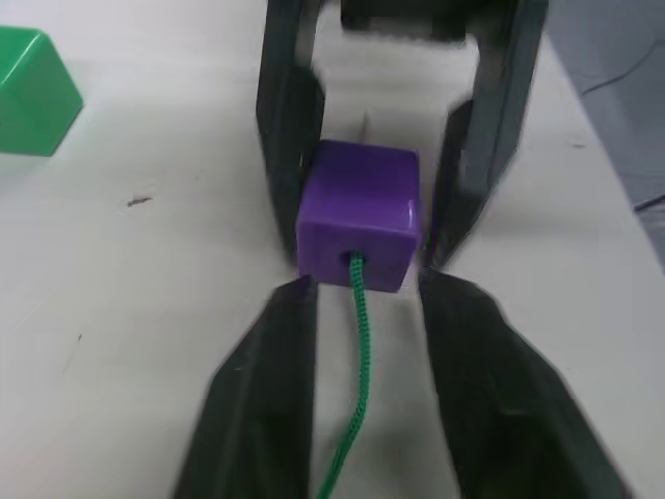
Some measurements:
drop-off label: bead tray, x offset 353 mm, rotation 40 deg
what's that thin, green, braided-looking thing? it's a piece of string or cord.
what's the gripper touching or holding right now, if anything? a purple block with a green string
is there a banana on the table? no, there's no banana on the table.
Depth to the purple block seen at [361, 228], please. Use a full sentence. In this image, the depth of the purple block seen at [361, 228] is roughly 9.4 centimetres.
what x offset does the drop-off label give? 353 mm
